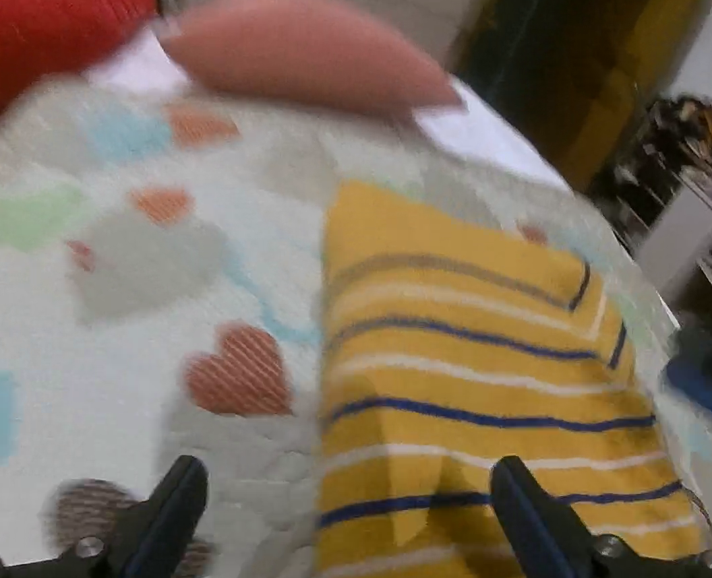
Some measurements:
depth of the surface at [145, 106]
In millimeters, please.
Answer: 414 mm
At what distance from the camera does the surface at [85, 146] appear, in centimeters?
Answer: 33.4 cm
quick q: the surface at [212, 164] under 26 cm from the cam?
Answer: No
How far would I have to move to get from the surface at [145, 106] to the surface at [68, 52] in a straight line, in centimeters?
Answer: 18.0 cm
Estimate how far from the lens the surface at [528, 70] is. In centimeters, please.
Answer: 263.0 cm
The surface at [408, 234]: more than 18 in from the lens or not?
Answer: No
